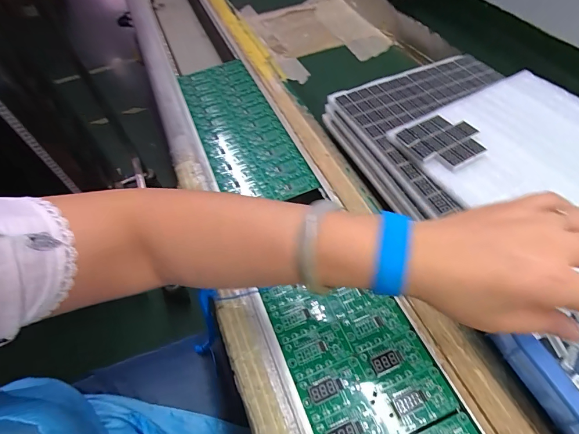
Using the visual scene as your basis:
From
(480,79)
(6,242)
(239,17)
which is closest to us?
(6,242)

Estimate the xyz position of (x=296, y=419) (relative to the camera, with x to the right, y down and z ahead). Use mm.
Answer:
(6, 175, 302)

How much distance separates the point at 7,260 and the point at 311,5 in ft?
2.840

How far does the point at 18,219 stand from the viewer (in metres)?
0.214

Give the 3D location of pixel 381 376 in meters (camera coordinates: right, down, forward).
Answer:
(0.085, 0.147, 0.323)

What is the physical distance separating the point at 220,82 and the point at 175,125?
16.4 cm

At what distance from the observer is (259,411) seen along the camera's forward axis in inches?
12.11

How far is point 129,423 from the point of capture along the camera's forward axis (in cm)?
41.4

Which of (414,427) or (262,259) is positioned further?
(414,427)

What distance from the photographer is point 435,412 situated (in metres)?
0.303

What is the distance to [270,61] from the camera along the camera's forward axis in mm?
681

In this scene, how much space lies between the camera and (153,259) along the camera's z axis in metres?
0.268

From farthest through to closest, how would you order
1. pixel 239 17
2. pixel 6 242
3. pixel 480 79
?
pixel 239 17
pixel 480 79
pixel 6 242

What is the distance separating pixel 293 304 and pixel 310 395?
0.091 metres

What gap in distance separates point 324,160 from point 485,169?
205 mm

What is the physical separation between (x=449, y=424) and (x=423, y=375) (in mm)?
41

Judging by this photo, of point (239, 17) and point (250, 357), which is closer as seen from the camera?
point (250, 357)

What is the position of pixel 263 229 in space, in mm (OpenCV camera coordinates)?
(-18, 9, 249)

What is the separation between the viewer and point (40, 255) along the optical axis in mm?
215

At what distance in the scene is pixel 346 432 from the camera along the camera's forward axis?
0.294 metres

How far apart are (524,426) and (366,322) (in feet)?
0.485

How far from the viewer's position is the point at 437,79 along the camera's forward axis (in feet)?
1.560
